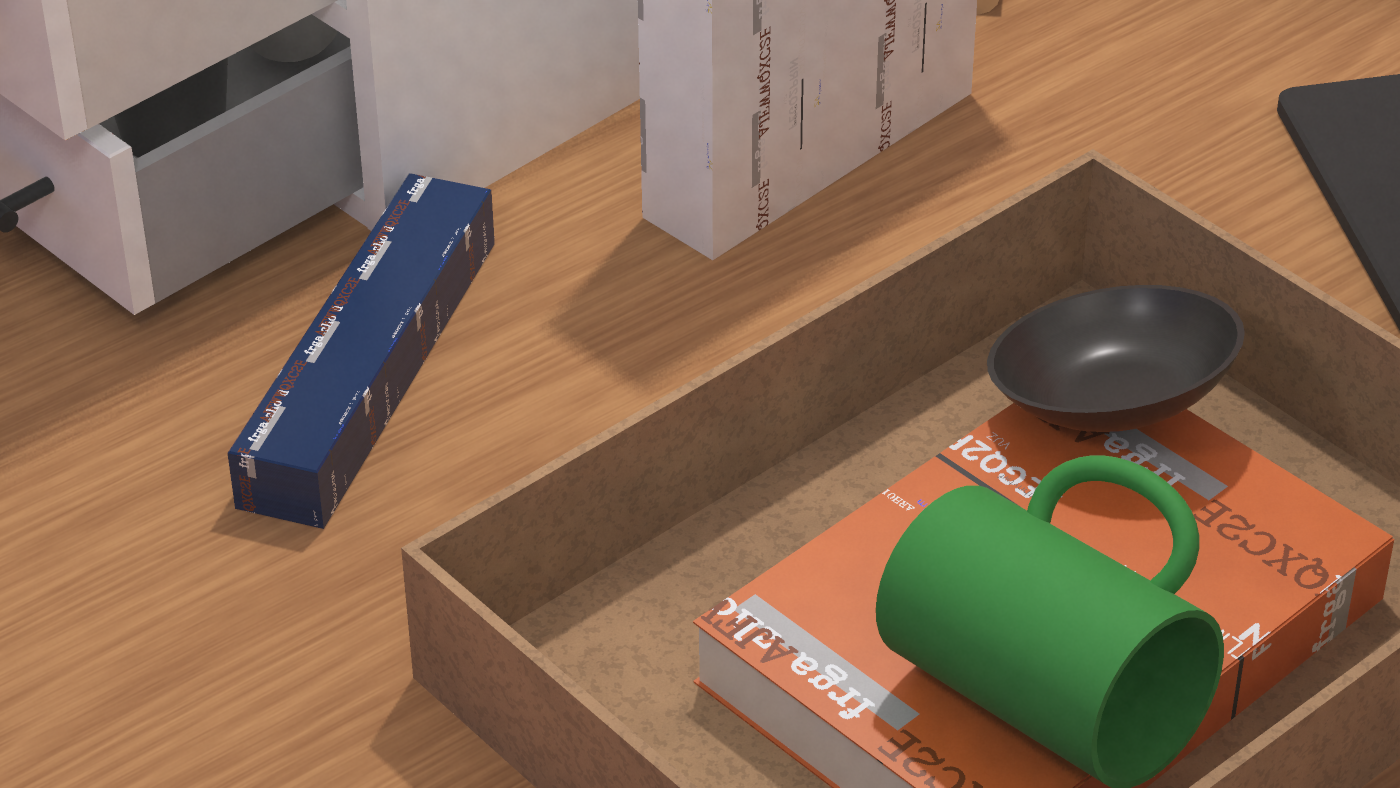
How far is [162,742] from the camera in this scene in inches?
51.32

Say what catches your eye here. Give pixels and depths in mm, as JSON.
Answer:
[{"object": "mug", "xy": [1057, 623], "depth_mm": 1189}]

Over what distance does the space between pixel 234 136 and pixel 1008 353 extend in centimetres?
37.1

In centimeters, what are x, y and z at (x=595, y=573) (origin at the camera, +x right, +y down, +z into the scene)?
(-4.5, 7.7, 137.2)

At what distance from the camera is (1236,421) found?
4.735ft

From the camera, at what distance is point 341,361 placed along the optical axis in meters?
1.43

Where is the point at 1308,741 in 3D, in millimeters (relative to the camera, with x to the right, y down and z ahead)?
(232, 133, 1223)

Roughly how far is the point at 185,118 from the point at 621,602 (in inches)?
14.25

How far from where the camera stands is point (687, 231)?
1539 mm

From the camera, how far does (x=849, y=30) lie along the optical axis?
5.015 ft

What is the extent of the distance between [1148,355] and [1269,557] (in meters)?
0.12

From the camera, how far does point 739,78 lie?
1481 mm

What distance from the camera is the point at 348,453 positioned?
140.7 centimetres

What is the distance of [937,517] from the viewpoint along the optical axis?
123.7cm

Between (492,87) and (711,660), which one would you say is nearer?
(711,660)

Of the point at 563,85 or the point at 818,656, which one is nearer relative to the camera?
the point at 818,656

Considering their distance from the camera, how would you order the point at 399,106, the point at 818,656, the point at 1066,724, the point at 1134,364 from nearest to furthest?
1. the point at 1066,724
2. the point at 818,656
3. the point at 1134,364
4. the point at 399,106

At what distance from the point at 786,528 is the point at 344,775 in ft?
0.75
